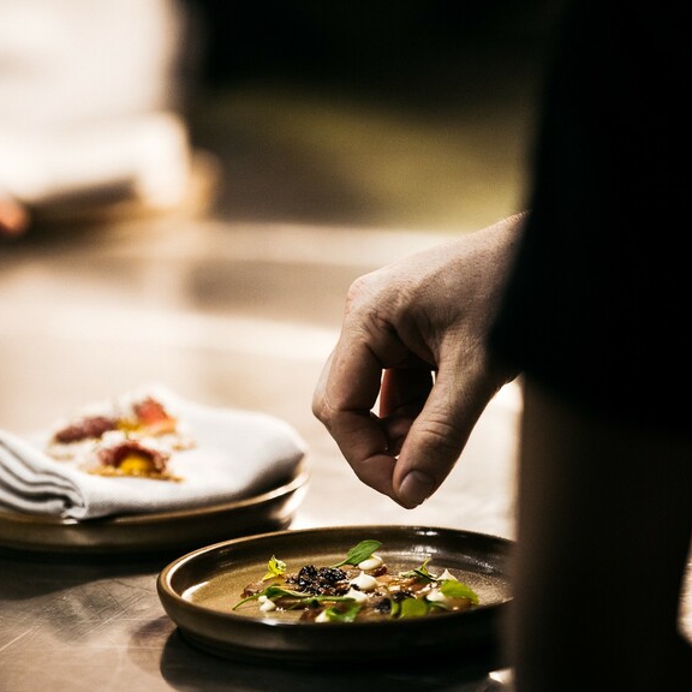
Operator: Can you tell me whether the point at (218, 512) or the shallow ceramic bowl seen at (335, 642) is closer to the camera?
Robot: The shallow ceramic bowl seen at (335, 642)
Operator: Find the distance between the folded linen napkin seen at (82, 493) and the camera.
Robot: 101.3 cm
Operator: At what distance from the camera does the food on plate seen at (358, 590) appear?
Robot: 92.3 cm
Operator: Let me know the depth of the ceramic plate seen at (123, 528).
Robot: 102.7 cm
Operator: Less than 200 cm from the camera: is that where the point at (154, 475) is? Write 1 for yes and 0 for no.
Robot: 1
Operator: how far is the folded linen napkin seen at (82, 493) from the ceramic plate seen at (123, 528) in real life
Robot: 3.1 cm
